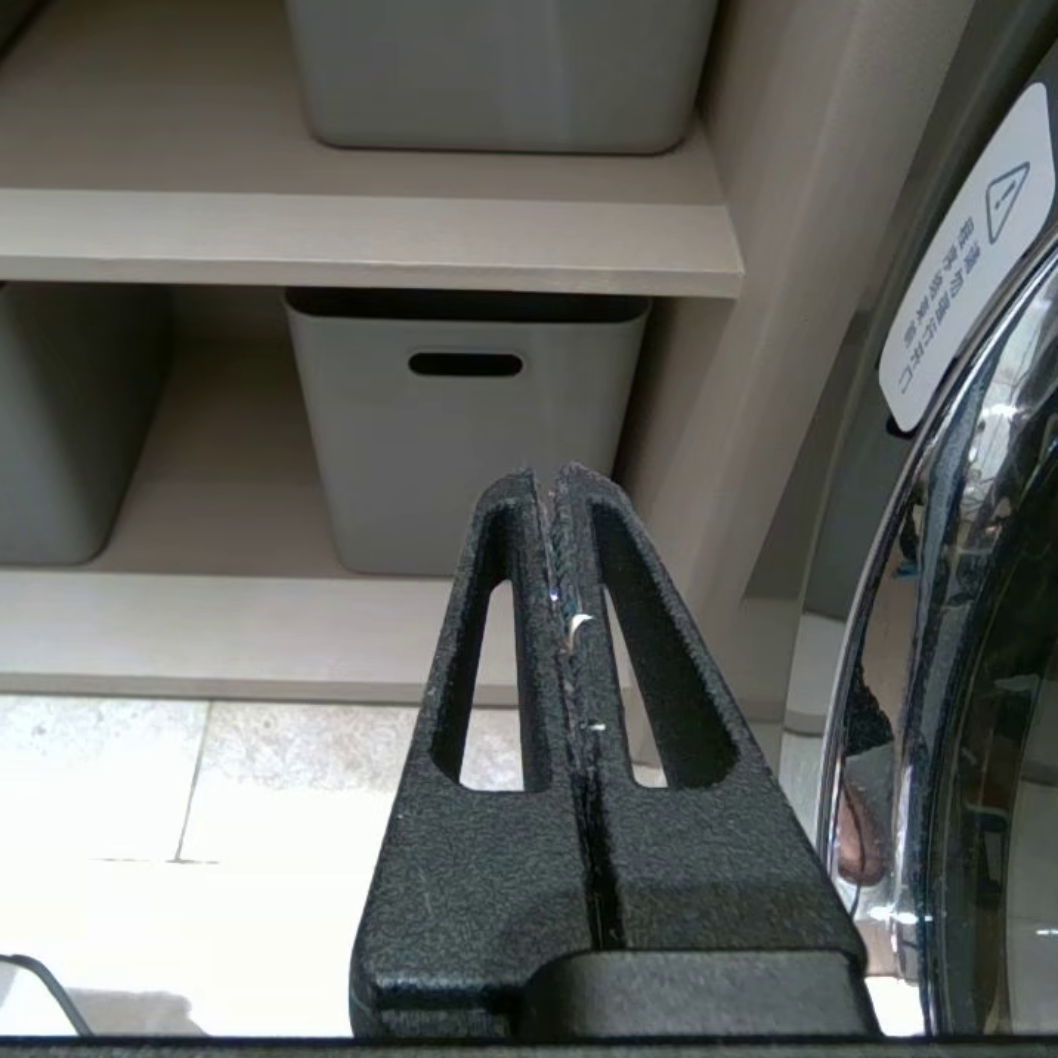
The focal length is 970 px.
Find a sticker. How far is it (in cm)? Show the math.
Position in the image: (987, 232)
Opposite edges: (886, 400), (1048, 130)
Size in pixels = √((1048 − 886)² + (400 − 130)²) = 315 px
Actual size ≈ 9.0 cm
Depth = focal length × actual size / size in pixels = 970 × 9.0 / 315 = 27.7 cm
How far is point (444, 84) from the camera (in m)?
0.538
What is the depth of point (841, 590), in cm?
35.1
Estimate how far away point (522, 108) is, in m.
0.549
